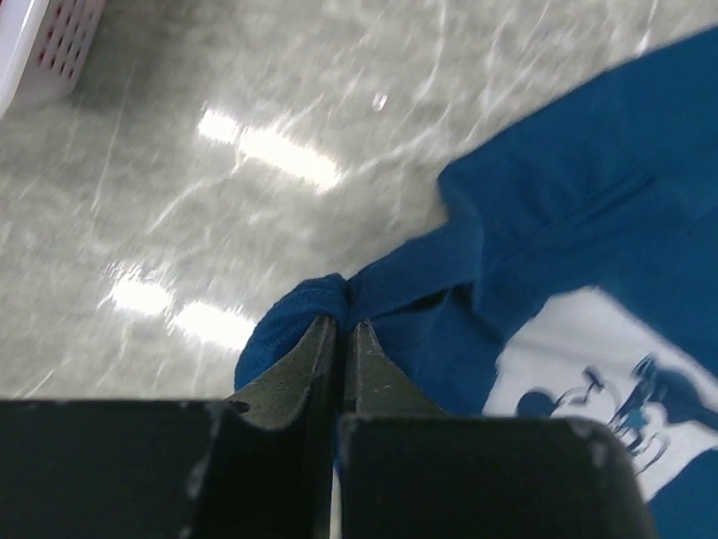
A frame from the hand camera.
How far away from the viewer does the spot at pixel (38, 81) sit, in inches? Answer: 8.3 inches
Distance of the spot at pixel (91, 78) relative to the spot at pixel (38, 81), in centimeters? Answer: 6.1 centimeters
